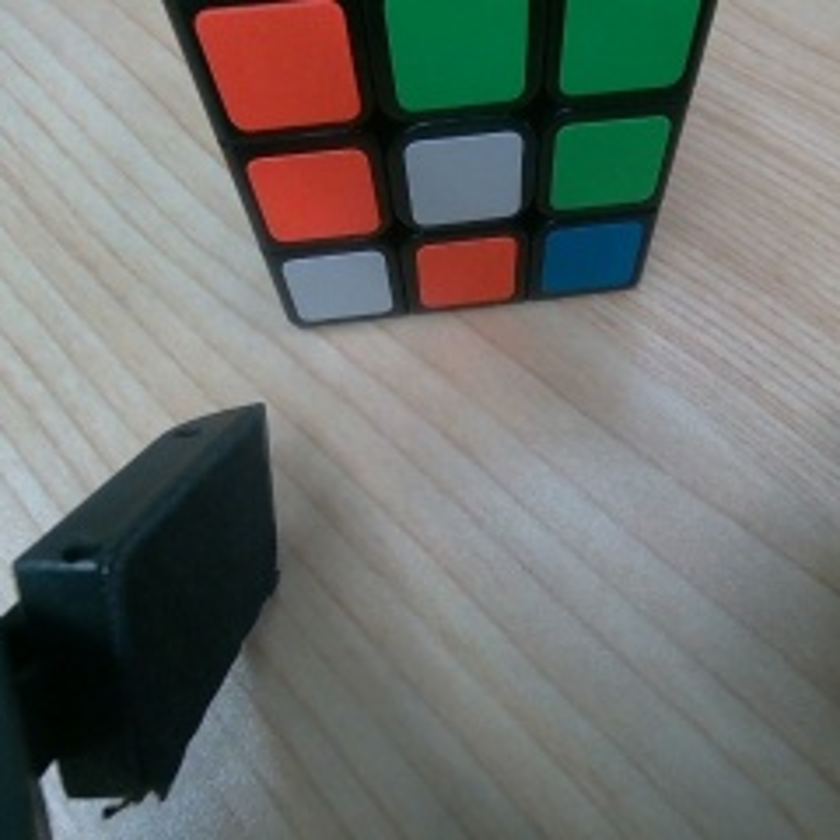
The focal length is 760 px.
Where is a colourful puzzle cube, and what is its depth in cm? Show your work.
Pixel: (453, 148)
Endpoints: (229, 162), (670, 162)
Apparent size = 670 - 229 = 441 px
Real size ≈ 5.5 cm
Distance from the camera = focal length × real size / apparent size = 760 × 5.5 / 441 = 9.5 cm
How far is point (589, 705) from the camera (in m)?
0.09
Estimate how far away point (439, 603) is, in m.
0.10
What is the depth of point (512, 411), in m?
0.11
